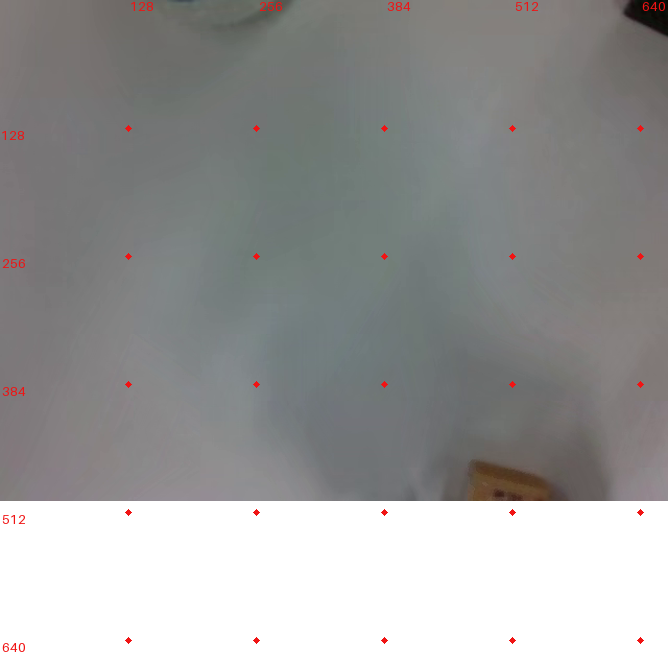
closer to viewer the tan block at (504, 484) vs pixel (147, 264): The tan block at (504, 484)
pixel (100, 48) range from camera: 206 mm
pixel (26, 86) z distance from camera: 211 mm
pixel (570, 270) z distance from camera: 179 mm
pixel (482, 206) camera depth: 183 mm
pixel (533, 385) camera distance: 181 mm
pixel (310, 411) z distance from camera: 193 mm
